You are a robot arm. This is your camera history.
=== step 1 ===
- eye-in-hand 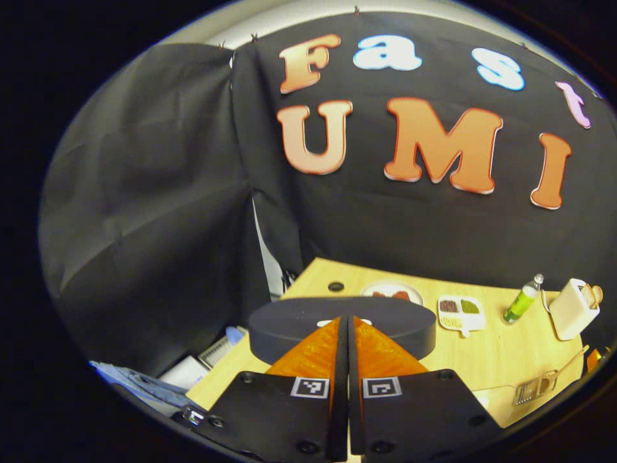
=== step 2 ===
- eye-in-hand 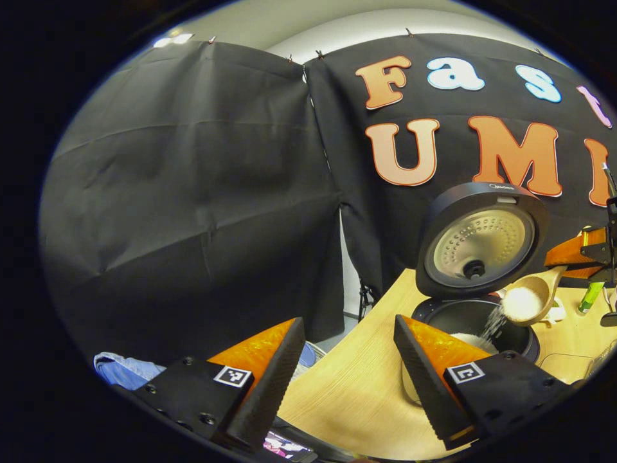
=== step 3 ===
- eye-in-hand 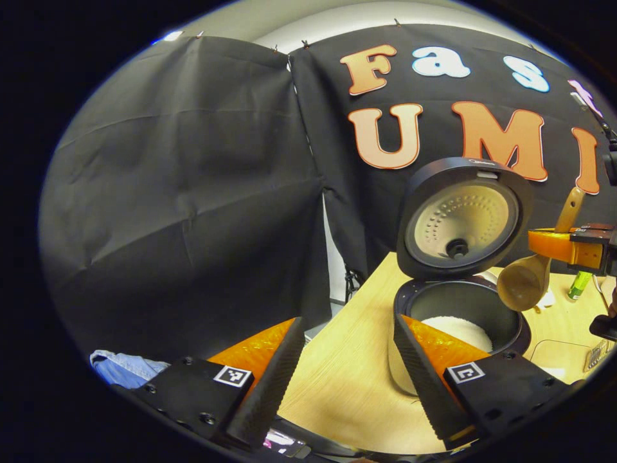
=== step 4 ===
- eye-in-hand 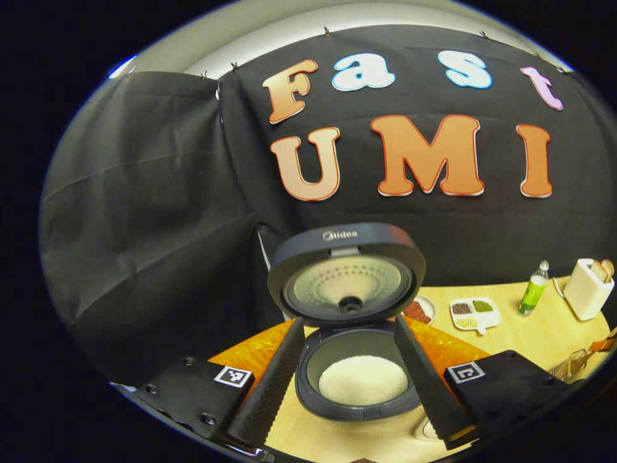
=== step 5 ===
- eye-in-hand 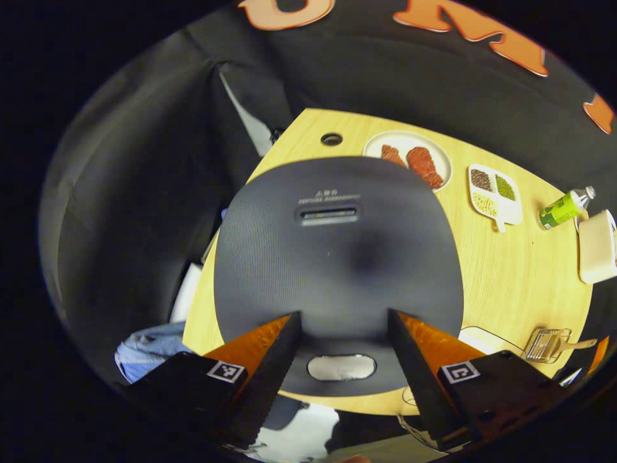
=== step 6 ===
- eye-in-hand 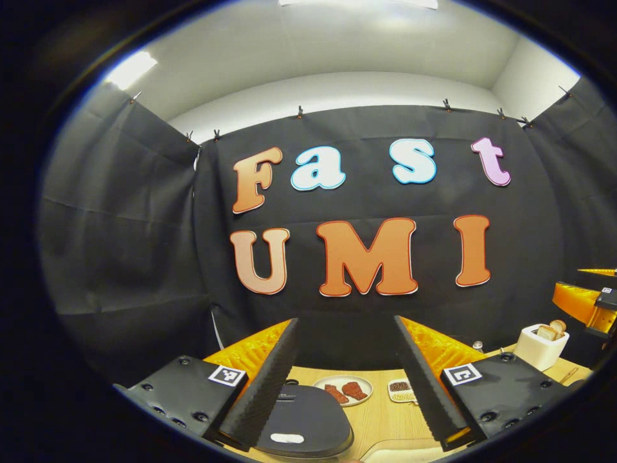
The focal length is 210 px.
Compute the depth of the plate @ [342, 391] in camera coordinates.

18.5 inches

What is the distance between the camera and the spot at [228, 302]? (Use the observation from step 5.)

6.2 inches

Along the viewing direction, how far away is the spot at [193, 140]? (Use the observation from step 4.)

28.3 inches

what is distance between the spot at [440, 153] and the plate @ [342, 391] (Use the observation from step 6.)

42.0 inches

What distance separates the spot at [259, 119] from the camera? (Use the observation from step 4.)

31.9 inches

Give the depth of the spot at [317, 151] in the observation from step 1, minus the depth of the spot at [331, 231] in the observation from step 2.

-12.3 inches

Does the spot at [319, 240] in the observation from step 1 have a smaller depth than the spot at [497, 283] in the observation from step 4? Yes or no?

no

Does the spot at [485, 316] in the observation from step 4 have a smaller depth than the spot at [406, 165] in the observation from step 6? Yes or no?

yes

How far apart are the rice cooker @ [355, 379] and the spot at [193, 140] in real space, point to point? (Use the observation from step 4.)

42.3 inches

